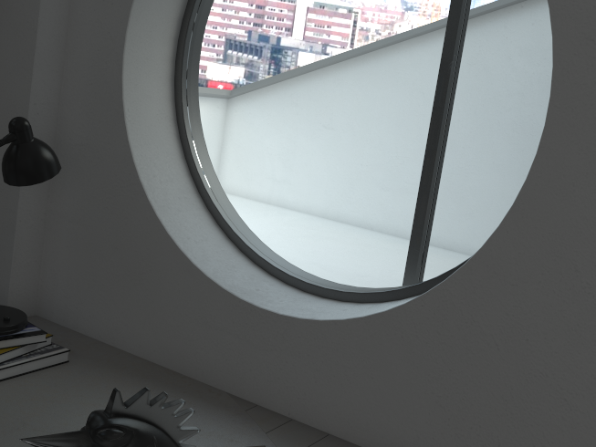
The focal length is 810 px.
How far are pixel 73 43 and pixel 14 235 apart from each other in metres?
0.71

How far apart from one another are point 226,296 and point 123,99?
768 millimetres

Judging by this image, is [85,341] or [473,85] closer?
[85,341]

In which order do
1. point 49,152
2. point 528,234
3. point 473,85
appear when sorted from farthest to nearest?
point 473,85, point 49,152, point 528,234

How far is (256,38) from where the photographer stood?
1280 inches

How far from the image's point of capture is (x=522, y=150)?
3805 cm

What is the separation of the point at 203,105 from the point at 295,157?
295 centimetres

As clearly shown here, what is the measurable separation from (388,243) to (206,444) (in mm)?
20212

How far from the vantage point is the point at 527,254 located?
6.74ft

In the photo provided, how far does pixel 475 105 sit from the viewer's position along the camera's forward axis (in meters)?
38.5

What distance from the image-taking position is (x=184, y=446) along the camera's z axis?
5.56ft

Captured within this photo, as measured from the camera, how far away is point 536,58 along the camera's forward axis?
37.4 meters

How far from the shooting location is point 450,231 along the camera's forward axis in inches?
1534

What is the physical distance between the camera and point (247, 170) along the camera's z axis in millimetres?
23047

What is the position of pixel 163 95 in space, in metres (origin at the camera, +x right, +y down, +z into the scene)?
(-0.48, -0.46, 2.94)

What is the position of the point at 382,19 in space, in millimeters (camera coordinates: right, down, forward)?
(3495, -8415, 32854)

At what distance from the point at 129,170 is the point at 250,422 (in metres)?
0.95

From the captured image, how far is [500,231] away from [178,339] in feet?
3.83

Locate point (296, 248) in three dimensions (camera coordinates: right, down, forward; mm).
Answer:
(-42, 664, 21756)

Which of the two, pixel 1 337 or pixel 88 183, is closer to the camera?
pixel 1 337

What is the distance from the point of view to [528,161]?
3798 centimetres

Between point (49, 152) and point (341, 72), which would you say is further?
point (341, 72)

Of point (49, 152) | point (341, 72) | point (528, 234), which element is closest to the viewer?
point (528, 234)
